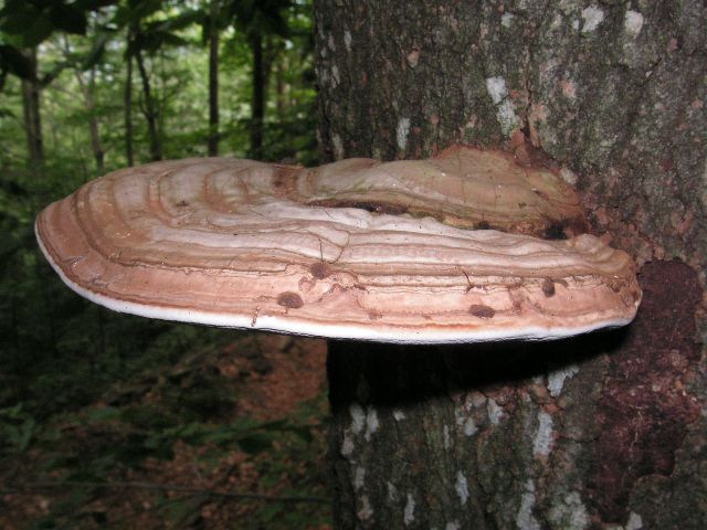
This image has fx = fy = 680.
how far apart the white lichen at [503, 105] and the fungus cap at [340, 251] roughly 13 centimetres
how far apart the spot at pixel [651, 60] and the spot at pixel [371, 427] roughly 26 centimetres
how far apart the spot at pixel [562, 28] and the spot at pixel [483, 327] roughly 17 centimetres
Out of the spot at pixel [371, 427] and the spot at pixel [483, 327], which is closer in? the spot at pixel [483, 327]
